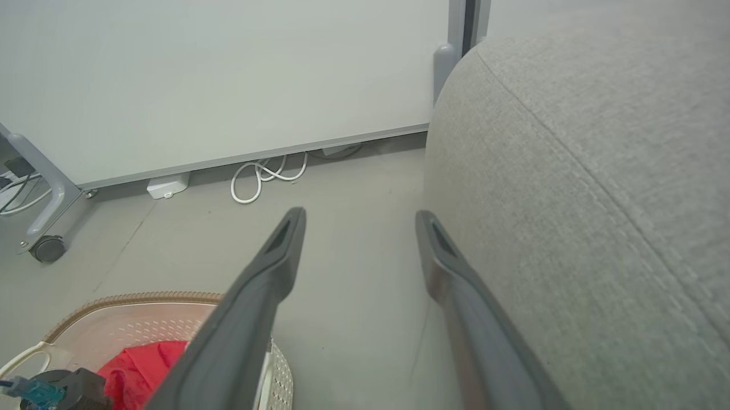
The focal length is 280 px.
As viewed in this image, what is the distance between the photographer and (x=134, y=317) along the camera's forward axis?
34.9 centimetres

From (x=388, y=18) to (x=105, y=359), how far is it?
673 millimetres

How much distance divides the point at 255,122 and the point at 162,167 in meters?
0.28

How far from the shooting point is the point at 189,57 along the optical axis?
503mm

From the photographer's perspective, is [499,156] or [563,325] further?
[499,156]

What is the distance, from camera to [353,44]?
50.7cm

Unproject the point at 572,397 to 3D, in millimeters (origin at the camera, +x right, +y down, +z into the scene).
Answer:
(78, 72, 99)

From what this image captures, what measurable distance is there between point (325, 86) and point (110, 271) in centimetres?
59.7

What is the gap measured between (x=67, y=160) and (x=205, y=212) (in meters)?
0.36

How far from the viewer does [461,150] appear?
0.697ft

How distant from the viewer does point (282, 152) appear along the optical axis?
660 mm

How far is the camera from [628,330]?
0.284ft

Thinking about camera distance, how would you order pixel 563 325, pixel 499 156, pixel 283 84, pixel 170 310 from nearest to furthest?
pixel 563 325
pixel 499 156
pixel 170 310
pixel 283 84

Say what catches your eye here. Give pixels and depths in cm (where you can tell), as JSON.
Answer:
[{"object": "white box", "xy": [166, 187], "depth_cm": 71.2}, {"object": "basket", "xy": [132, 299], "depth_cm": 32.6}, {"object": "seat", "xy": [599, 170], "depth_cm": 11.5}, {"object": "coiled white cable", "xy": [263, 179]}]

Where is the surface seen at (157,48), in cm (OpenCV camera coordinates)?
(-37.2, -28.0, 48.7)

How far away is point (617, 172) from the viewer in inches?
4.31

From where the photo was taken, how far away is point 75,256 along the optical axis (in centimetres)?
61.9

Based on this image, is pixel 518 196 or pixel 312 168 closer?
pixel 518 196
